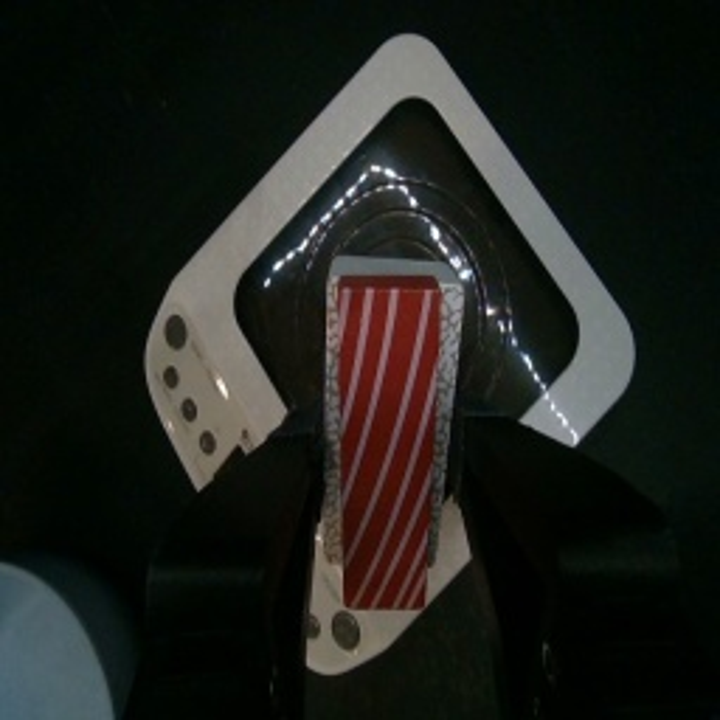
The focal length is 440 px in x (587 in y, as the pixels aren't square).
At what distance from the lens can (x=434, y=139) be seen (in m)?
0.200

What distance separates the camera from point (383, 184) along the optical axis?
0.202m

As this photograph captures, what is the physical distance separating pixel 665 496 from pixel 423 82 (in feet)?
0.573

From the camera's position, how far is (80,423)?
0.228 m

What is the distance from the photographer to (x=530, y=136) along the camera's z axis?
206mm

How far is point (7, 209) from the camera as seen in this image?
23.9 cm

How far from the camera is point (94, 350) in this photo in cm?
23.0

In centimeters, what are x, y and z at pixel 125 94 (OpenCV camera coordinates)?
(-12.6, -10.5, 23.3)

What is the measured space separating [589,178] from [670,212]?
3.7 cm

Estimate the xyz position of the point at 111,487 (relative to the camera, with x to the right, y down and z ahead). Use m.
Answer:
(-0.129, 0.050, 0.225)

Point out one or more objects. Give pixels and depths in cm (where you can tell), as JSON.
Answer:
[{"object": "salmon sushi", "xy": [389, 440]}, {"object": "stove", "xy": [518, 296], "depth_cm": 19.4}]

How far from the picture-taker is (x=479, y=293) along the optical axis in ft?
0.643

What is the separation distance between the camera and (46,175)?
9.32 inches

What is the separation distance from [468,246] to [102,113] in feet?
0.654

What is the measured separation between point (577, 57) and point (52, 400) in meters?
0.294
